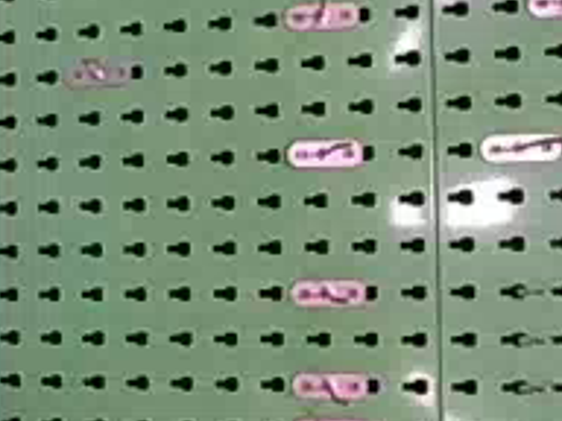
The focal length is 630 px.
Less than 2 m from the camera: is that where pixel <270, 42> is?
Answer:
yep
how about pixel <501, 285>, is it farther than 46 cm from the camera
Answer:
yep
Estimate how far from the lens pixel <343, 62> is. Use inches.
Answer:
27.5 in
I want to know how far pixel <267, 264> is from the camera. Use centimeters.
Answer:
69.2 cm
